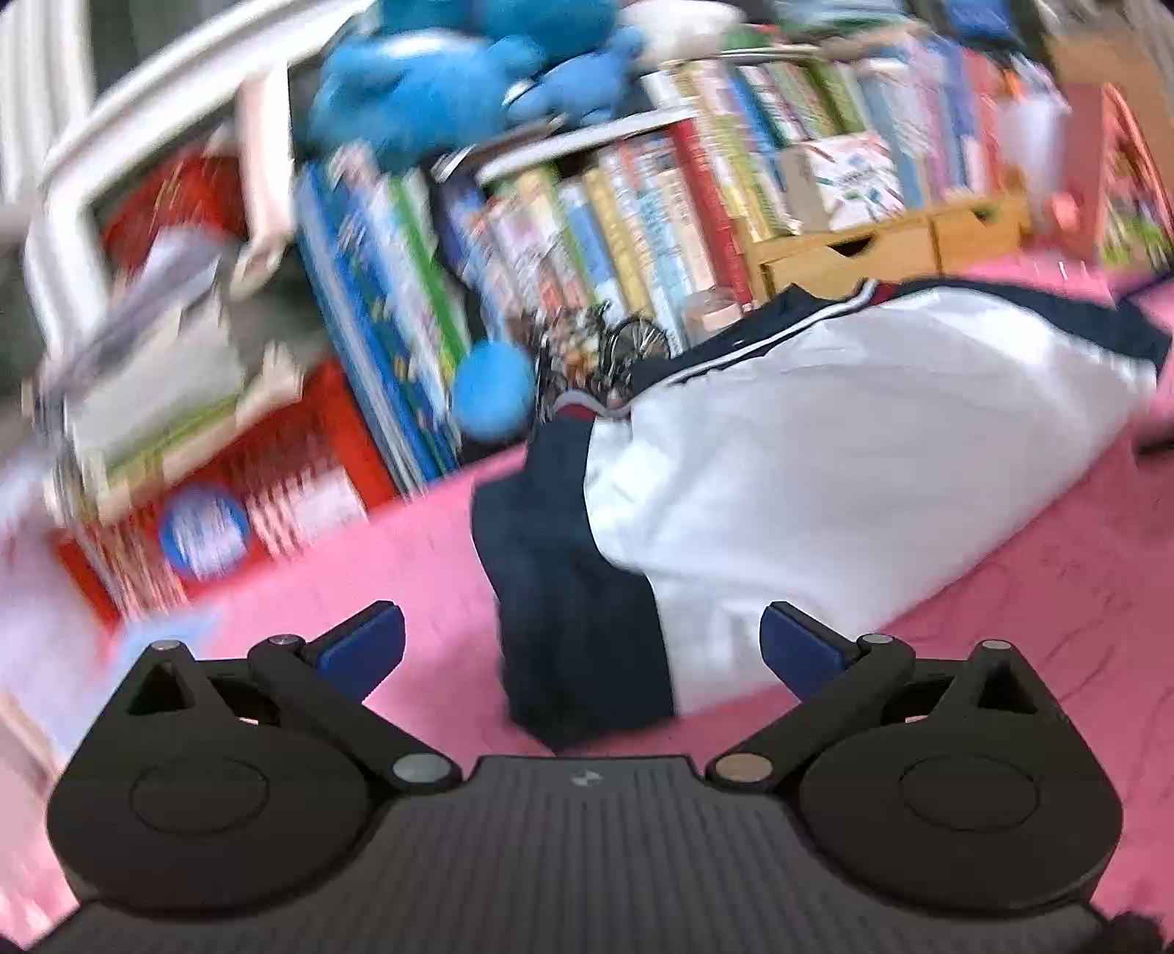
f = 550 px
(1) Suppose a robot must pull the small wooden drawer box at (988, 230), not push it, so it ends up further off-centre in the image. Which side of the small wooden drawer box at (988, 230) should the gripper hold, left or right?
Solution: Right
(2) Which direction, right or left, would you tug the red crate at (312, 442) to get it nearer the middle of the image?
Solution: Right
